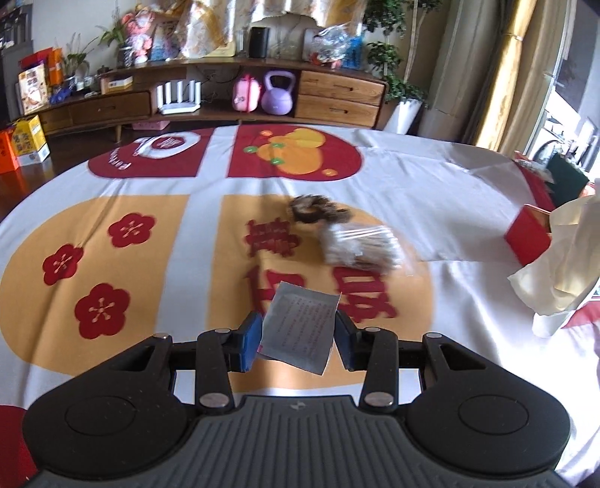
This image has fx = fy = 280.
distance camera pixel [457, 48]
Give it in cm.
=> 121.3 centimeters
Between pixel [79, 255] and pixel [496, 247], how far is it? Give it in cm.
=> 52.1 centimeters
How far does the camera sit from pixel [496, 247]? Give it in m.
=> 0.332 meters
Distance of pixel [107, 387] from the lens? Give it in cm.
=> 5.5 centimeters
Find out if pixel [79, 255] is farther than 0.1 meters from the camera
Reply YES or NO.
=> YES
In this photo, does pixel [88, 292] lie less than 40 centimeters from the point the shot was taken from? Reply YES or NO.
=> YES
